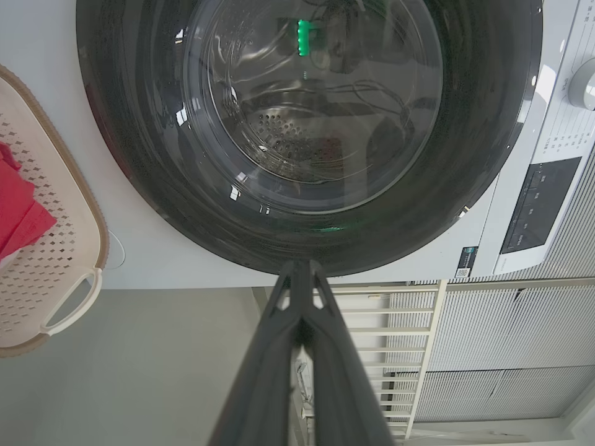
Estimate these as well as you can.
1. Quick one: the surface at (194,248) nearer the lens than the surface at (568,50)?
No
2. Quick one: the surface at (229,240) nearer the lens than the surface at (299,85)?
No
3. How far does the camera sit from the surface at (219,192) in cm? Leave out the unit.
40.8
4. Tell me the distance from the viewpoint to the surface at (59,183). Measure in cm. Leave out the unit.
41.2
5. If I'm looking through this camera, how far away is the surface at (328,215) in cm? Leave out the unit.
42.0
